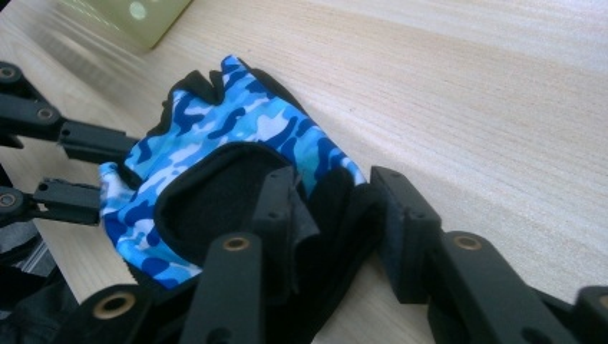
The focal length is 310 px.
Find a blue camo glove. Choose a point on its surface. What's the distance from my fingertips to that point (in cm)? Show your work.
Where the fingertips would meet: at (328, 190), depth ≈ 11.2 cm
Blue camo glove: at (228, 113), depth ≈ 12.9 cm
Forward = object depth - fingertip depth = 12.9 - 11.2 = 1.7 cm
Right of the fingertips ≈ -4.0 cm
Down from the fingertips ≈ -3.0 cm
Straight-line distance = √(forward² + right² + down²) = √(1.7² + (-4.0)² + (-3.0)²) = 5.3 cm
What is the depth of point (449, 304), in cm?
6.2
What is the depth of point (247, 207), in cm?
9.6
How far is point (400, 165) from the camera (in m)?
0.116
